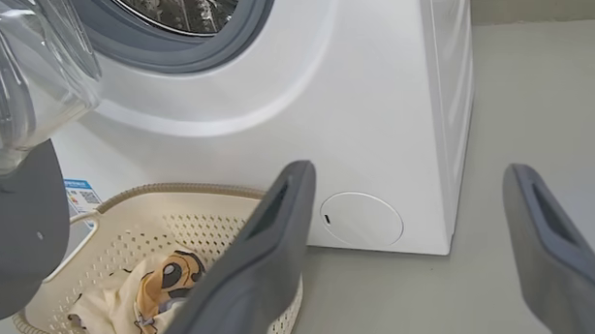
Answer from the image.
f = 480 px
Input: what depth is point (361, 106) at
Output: I'd say 19.3 in.
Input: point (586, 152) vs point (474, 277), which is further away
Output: I'd go with point (586, 152).
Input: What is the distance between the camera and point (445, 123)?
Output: Roughly 20.5 in from the viewpoint.
